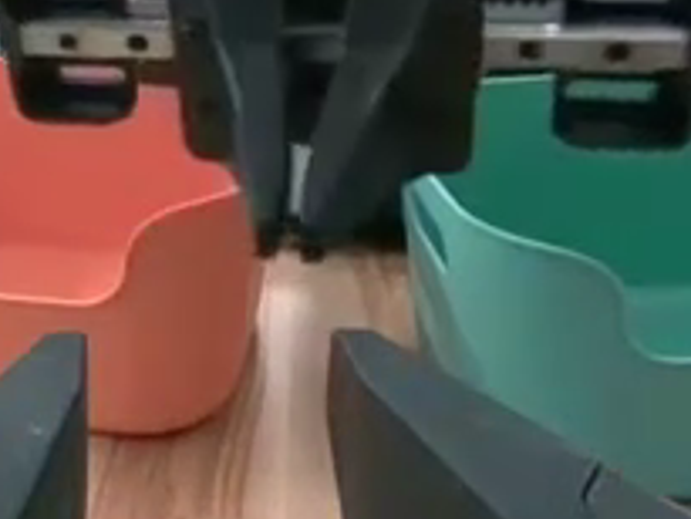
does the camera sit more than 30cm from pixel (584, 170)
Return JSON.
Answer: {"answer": true}
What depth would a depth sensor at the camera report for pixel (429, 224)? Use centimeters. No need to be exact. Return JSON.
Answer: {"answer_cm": 47}
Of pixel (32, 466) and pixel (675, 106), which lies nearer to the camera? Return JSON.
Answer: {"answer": "pixel (32, 466)"}
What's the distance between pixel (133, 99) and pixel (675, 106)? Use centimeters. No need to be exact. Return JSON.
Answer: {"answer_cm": 15}
